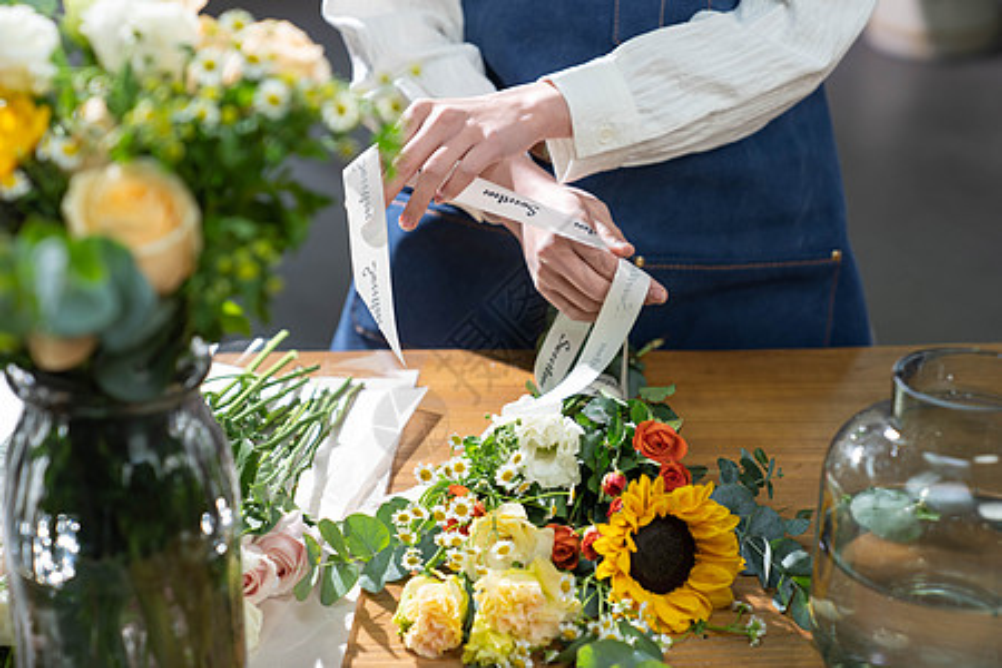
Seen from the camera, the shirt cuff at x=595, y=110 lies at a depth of 55.3 inches.
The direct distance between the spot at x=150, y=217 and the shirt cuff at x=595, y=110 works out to 23.7 inches.
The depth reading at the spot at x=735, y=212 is 59.9 inches.
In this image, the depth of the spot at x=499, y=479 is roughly 46.2 inches.
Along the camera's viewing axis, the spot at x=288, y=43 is 35.9 inches out.
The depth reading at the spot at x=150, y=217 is 34.0 inches.
